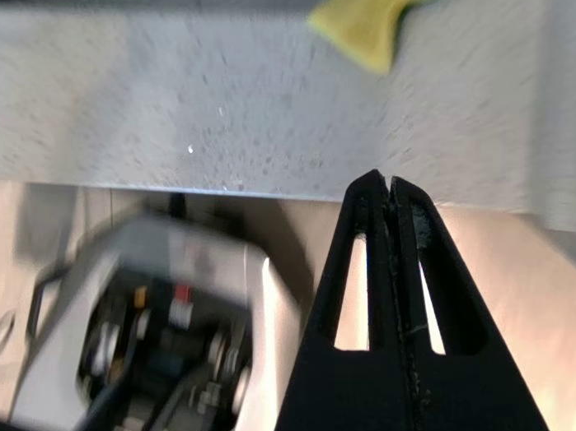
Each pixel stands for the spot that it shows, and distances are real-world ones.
point (545,337) to point (240,66) straight line: 112 centimetres
nearest to cam (point (222,355)|point (240,66)): Point (240,66)
closest to lens, point (91,131) or point (221,221): Point (91,131)
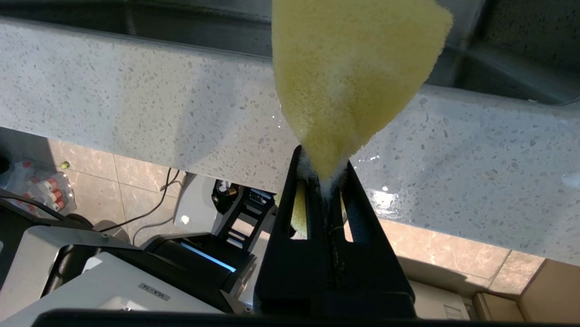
point (524,265) to point (477,135) straight line: 134 centimetres
nearest to cam (point (23,87)|point (237,71)): Point (237,71)
closest to lens, point (477,135) or point (19,253): Point (477,135)
